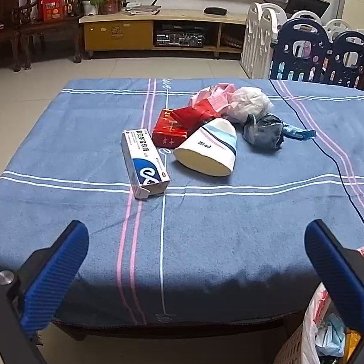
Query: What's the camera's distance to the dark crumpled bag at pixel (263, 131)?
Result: around 43.6 cm
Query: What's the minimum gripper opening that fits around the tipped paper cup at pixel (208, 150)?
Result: around 9.1 cm
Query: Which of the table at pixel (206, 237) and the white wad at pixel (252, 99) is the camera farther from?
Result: the white wad
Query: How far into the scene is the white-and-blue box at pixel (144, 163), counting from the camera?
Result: around 37.1 cm
